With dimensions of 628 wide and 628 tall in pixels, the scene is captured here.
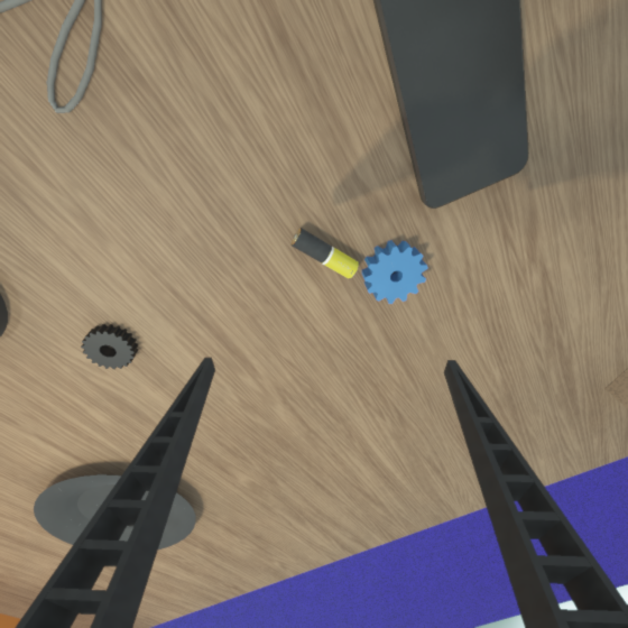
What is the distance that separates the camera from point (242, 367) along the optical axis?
0.984 ft

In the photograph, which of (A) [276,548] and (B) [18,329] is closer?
(B) [18,329]

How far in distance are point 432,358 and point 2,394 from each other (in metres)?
0.388

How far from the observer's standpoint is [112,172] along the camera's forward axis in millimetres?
207

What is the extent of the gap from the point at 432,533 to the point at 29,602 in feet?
7.239

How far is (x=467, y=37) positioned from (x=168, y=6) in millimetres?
157

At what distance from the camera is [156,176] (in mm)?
211

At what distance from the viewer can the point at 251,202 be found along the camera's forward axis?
224mm

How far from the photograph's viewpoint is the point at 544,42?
0.624 ft

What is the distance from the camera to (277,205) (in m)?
0.227

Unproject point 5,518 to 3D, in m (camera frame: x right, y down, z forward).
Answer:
(-0.366, 0.243, 0.394)

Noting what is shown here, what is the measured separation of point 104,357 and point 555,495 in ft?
8.443

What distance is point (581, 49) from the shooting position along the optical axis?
19.4 cm

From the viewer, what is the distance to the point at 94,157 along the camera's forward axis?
202 mm

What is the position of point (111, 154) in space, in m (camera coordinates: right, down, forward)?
(-0.123, -0.097, 0.202)

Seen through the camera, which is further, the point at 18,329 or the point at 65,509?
the point at 65,509

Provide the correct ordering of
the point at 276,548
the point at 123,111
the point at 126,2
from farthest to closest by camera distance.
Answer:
the point at 276,548
the point at 123,111
the point at 126,2
